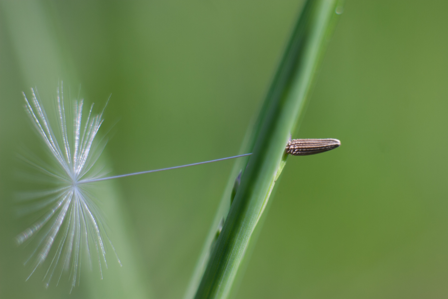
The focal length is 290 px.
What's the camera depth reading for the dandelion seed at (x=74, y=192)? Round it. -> 0.02 m.
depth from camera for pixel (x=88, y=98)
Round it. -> 0.03 m.
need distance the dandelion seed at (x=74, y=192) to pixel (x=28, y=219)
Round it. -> 0.01 m.
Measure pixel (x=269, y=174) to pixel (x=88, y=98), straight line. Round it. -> 0.02 m.
